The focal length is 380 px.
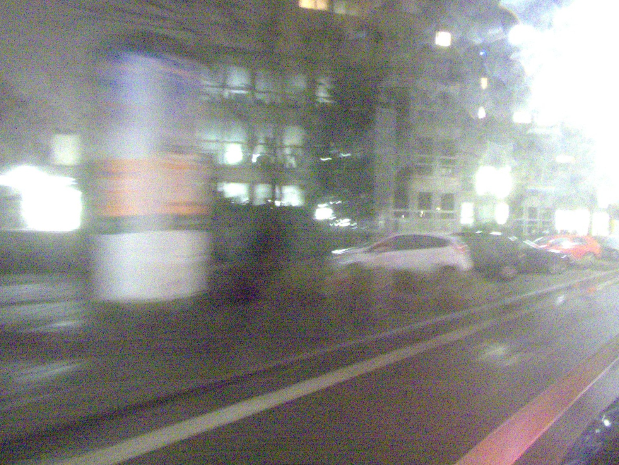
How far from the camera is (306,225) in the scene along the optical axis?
587 inches

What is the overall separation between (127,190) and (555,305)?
336 inches

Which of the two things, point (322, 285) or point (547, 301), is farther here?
point (547, 301)

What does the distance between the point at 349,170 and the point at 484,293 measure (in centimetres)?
738

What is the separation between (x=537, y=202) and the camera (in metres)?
39.9

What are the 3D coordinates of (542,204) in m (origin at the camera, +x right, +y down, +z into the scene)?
(23.93, -2.79, 40.16)

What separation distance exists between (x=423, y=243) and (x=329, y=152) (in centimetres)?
680

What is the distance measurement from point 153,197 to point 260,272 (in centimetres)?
302

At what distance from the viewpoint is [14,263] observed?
11542 millimetres

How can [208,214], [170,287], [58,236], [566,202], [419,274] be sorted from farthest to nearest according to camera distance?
[566,202] > [58,236] > [208,214] > [419,274] > [170,287]

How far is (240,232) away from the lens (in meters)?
12.6

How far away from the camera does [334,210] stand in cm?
1487

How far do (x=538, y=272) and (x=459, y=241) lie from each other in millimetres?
5835

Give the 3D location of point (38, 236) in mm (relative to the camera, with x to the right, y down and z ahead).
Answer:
(-9517, 144, 13221)

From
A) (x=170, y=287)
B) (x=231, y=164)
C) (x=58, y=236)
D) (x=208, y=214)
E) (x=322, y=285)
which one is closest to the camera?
(x=170, y=287)

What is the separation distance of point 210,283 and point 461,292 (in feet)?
17.1

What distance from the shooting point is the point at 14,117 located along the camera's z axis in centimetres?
839

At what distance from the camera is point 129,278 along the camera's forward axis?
5.63 m

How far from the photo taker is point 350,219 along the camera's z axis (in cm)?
1635

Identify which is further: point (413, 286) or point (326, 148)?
point (326, 148)

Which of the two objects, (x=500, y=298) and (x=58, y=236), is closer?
(x=500, y=298)

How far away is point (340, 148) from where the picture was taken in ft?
52.3

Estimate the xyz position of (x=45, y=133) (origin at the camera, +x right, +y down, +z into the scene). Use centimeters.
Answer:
(-659, -238, 938)
